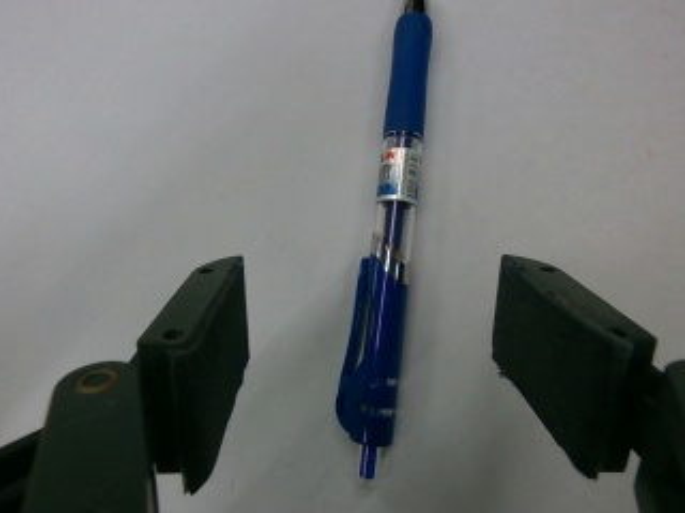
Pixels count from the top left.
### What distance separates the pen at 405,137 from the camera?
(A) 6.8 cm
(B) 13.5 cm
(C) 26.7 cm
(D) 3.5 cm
(B) 13.5 cm

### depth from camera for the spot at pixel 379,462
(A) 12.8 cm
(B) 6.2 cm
(A) 12.8 cm

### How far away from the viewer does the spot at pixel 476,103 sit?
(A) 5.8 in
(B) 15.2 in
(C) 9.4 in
(A) 5.8 in

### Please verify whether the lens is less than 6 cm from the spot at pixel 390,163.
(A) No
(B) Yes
(A) No

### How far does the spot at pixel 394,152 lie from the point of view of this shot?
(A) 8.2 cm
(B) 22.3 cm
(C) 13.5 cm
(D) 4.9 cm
(C) 13.5 cm

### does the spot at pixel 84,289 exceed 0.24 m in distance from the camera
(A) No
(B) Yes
(A) No

